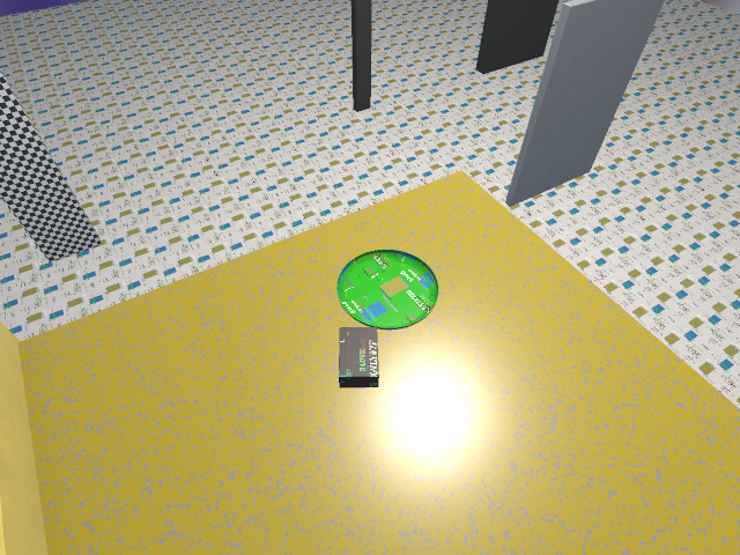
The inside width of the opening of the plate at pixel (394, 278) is 22.2 cm.
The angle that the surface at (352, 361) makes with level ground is 0°.
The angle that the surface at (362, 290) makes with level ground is 0°.
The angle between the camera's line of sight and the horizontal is 49°.
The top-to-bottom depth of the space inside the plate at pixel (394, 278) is 1.9 cm.
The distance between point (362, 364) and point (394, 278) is 26.0 cm.
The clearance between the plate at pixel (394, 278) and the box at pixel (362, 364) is 1.2 cm.
